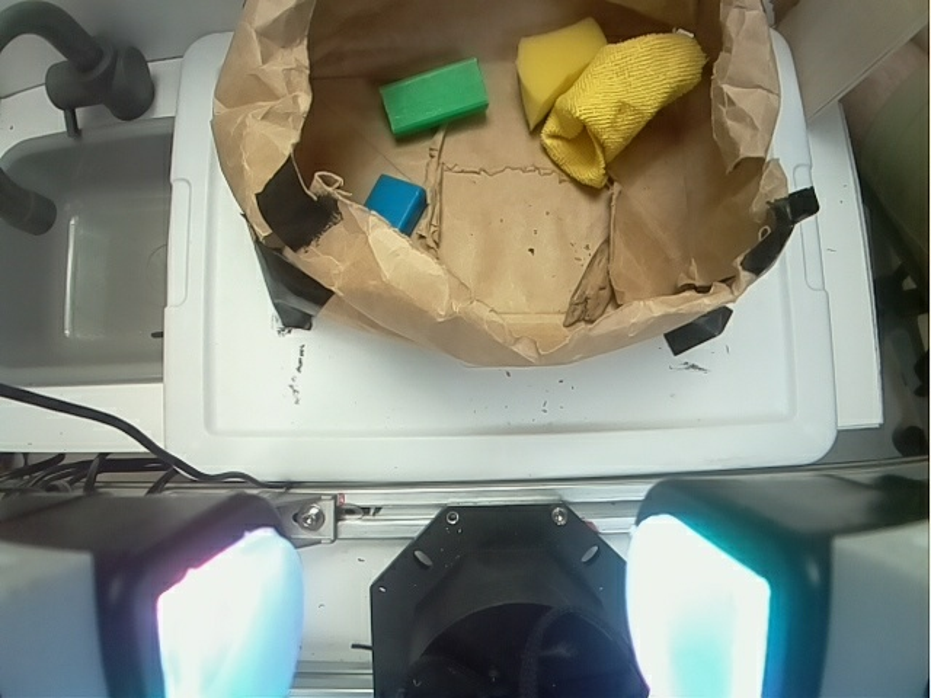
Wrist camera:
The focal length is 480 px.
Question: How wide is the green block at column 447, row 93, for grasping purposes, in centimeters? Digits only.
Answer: 3.3

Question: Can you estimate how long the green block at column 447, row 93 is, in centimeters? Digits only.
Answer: 6.2

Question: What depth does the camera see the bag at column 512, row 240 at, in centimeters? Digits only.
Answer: 30.1

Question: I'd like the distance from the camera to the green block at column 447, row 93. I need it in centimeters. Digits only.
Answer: 28.8

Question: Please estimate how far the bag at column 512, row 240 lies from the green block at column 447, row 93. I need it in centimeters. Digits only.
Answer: 9.8

